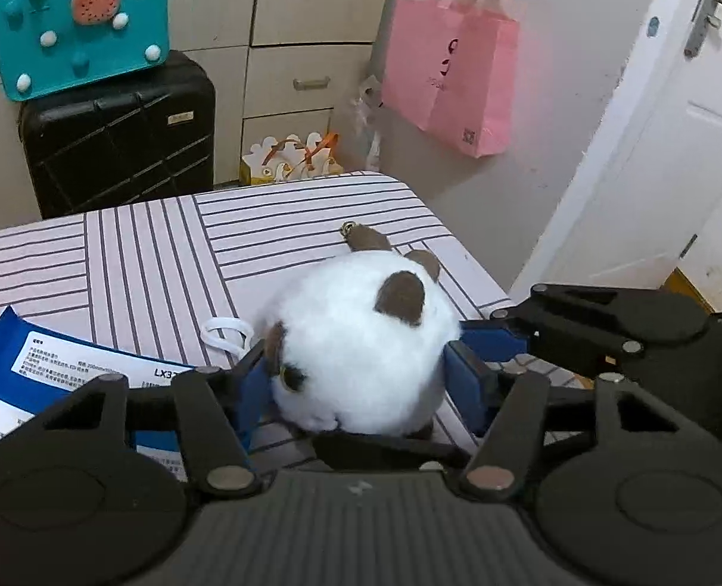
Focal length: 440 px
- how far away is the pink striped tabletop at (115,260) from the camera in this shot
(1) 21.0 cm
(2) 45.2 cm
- 1
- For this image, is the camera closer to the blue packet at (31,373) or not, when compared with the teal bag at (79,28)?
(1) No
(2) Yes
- 2
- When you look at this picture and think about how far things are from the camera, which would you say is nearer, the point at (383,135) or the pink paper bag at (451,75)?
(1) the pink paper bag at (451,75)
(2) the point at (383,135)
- 1
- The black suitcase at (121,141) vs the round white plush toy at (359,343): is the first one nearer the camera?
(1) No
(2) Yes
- 1
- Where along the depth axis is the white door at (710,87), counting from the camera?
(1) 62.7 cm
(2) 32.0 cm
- 1
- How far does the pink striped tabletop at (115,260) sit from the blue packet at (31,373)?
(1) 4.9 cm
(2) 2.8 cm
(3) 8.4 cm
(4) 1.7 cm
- 3
